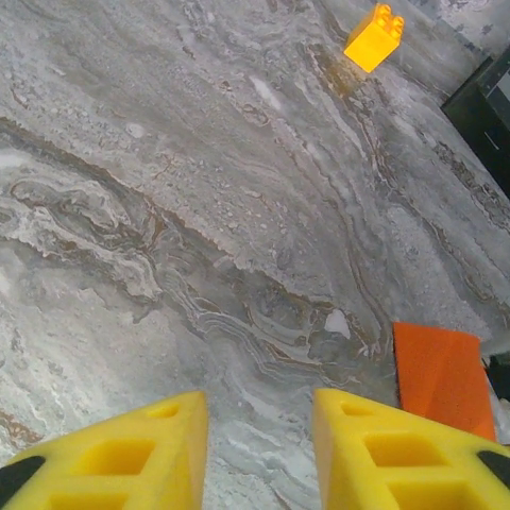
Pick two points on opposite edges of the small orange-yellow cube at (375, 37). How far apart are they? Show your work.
True span ≈ 3.8 cm
Opposite edges: (360, 24), (391, 52)
Span in pixels = √((391 - 360)² + (52 - 24)²) = 42 px
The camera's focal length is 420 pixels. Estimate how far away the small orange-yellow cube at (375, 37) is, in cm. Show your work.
Distance from the camera = focal length × true span / span in pixels = 420 × 3.8 / 42 = 38.0 cm
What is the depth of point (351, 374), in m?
0.273
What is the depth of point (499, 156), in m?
0.425
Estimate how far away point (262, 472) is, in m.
0.225
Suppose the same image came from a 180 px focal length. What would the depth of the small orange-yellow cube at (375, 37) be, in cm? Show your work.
Distance from the camera = focal length × true span / span in pixels = 180 × 3.8 / 42 = 16.3 cm
